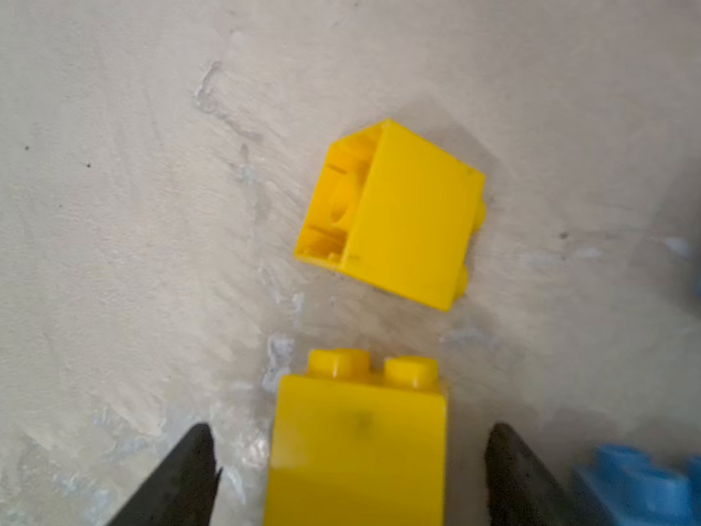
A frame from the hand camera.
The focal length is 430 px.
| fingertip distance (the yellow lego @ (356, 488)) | 1.9 cm |
